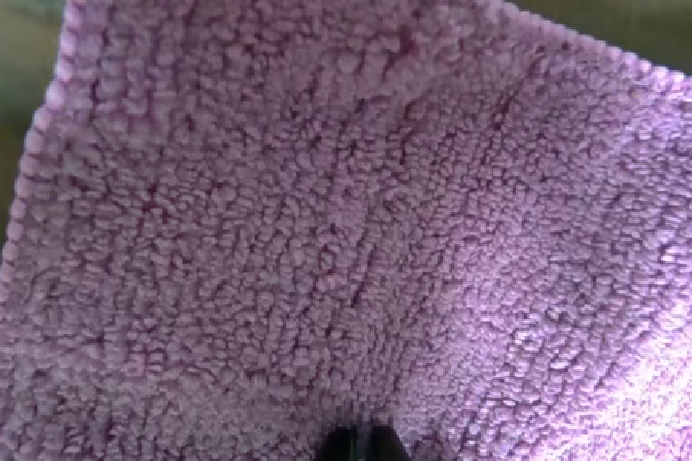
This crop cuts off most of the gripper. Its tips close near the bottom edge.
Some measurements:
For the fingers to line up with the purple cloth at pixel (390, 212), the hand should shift 0.006m to the right.
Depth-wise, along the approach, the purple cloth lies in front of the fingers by 0.007m.
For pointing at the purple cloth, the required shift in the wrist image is up.
